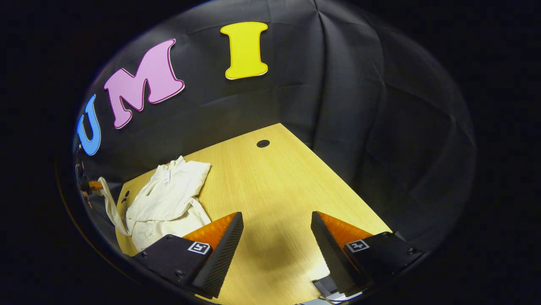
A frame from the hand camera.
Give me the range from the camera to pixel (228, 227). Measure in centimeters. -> It's roughly 11 centimeters from the lens.
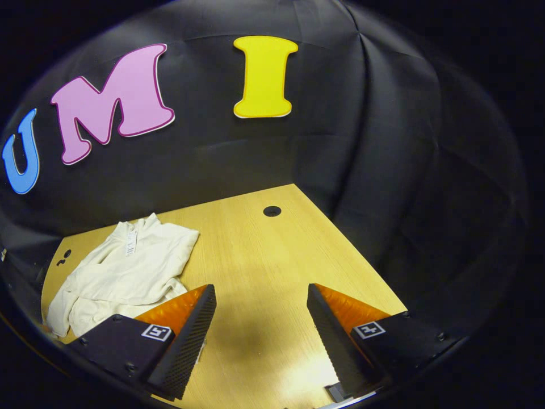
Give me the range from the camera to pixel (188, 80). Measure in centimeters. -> It's roughly 31 centimeters from the lens.
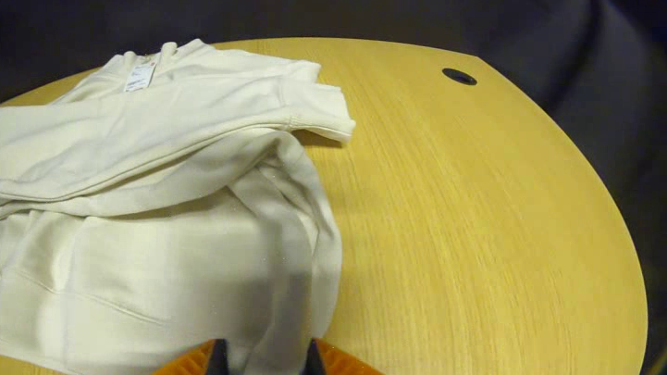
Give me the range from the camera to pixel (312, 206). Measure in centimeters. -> It's roughly 19 centimeters from the lens.
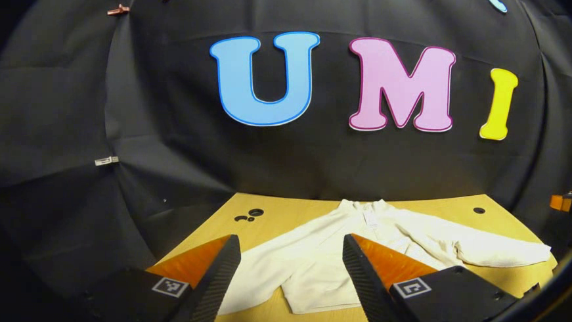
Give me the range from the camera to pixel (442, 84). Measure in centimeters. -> It's roughly 44 centimeters from the lens.
